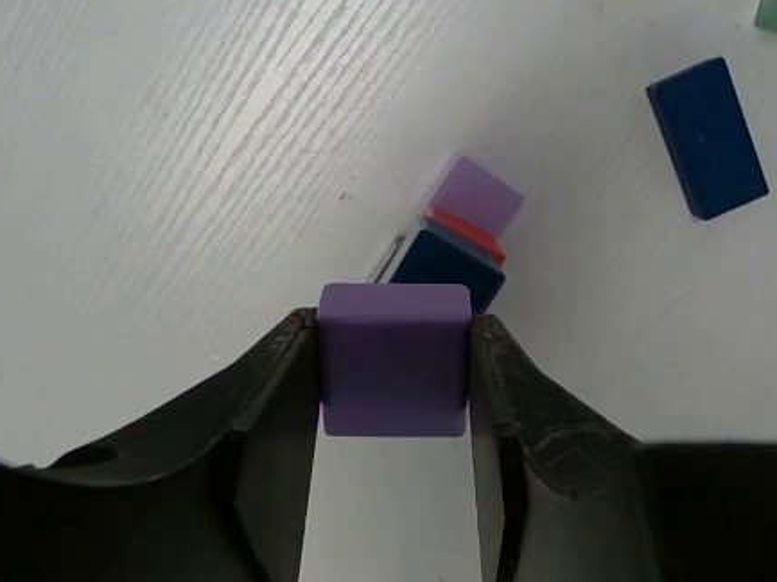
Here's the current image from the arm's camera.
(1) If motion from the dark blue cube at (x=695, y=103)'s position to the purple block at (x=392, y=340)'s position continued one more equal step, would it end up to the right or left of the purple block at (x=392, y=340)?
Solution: left
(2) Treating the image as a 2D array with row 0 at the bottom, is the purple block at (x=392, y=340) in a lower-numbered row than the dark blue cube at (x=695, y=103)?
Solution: yes
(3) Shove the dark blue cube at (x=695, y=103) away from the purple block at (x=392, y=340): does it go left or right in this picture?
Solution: right
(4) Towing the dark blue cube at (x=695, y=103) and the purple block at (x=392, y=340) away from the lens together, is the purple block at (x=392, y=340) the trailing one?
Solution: yes
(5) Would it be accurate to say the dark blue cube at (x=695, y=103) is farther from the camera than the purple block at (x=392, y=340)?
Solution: yes
